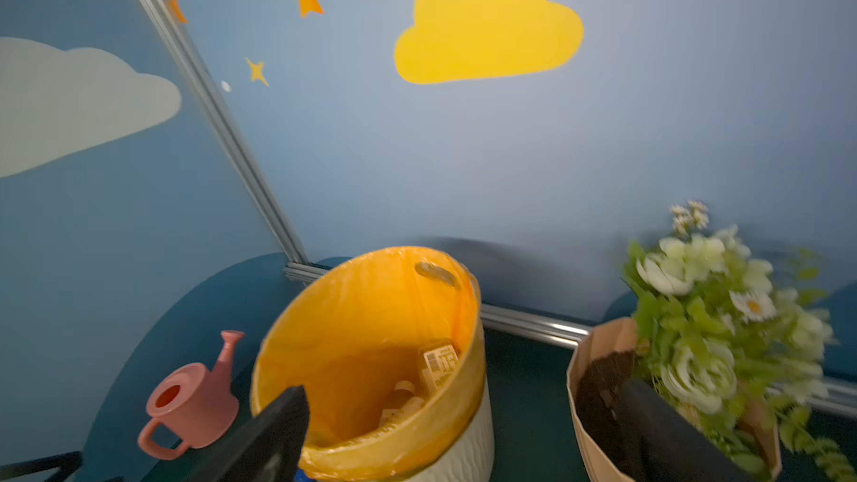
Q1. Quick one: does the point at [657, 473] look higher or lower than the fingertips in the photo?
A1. lower

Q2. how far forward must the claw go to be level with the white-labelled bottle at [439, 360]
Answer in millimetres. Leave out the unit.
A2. 294

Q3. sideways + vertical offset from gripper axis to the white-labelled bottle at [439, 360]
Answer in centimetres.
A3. 1.7 left, then 32.7 down

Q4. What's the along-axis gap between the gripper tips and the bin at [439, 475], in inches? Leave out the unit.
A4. 5.0

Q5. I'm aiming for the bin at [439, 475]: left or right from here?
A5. left

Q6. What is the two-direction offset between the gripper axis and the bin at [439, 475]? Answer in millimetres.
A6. 12 left, then 298 down

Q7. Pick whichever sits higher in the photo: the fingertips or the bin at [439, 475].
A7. the fingertips

